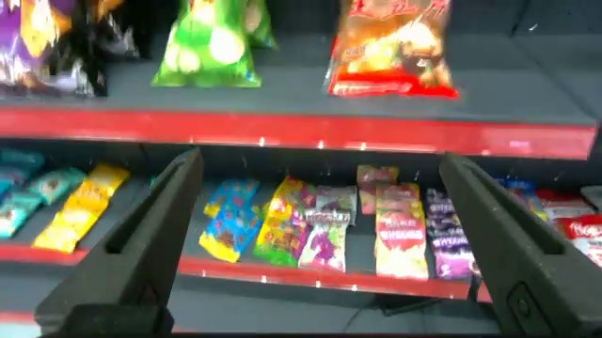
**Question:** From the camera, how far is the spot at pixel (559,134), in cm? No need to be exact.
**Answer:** The spot at pixel (559,134) sits about 39 cm away.

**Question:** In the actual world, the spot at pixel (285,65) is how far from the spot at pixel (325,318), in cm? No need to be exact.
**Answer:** That's roughly 81 cm.

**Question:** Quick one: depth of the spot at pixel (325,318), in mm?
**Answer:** I'd say 998 mm.

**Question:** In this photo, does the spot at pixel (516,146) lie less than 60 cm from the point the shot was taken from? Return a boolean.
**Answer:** True

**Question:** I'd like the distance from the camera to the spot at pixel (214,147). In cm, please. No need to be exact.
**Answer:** Roughly 87 cm from the viewpoint.

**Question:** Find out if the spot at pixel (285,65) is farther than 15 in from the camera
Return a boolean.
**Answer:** True

